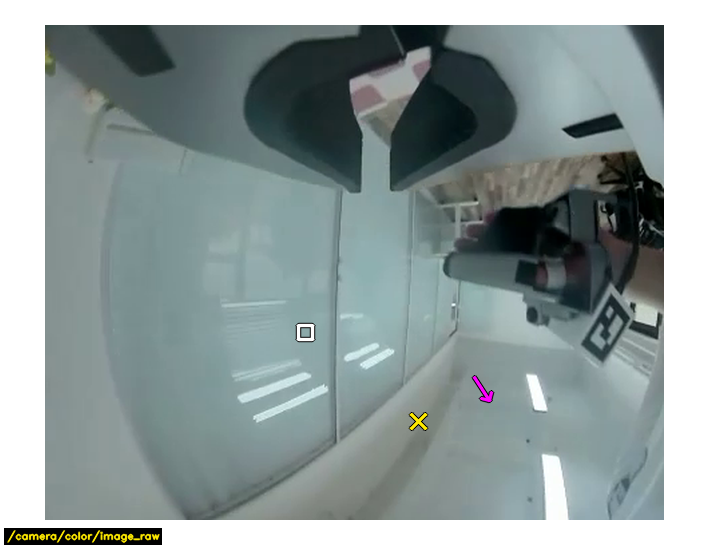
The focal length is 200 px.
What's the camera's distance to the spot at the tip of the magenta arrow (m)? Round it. 2.4 m
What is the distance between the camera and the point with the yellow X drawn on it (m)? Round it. 2.2 m
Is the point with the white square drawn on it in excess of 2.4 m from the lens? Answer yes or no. no
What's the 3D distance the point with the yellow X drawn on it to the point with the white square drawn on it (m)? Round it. 2.4 m
